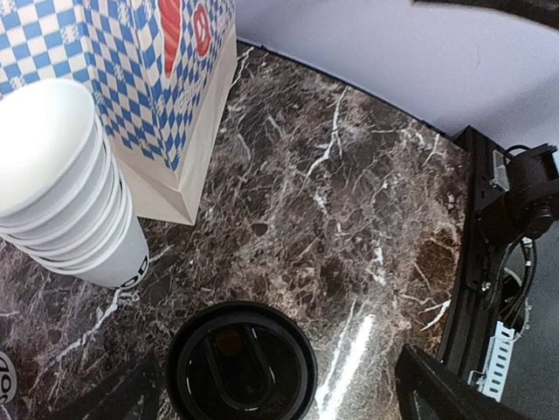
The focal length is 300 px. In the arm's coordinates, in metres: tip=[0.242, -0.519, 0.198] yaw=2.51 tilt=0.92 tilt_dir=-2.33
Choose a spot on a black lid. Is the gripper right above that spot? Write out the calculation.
Black lid: at (239, 363)
Where the gripper would land: (261, 366)
Gap right in the picture ≈ -0.011 m
Gap up in the picture ≈ 0.002 m
Picture right, in the arm's axes = (cos(yaw), sin(yaw)) = (cos(2.51), sin(2.51)) = (-0.807, 0.590)
Picture up, in the arm's axes = (-sin(yaw), cos(yaw)) = (-0.590, -0.807)
Move = gap right × picture right + gap up × picture up = -0.011 × (-0.807, 0.590) + 0.002 × (-0.590, -0.807) = (0.008, -0.008) m
New position = tip + move = (0.242, -0.519) + (0.008, -0.008) = (0.250, -0.527) m
Distance to move = √(0.008² + (-0.008)²) = 0.011 m
Lined up (within 0.02 m)? 0.011 < 0.02, so yes
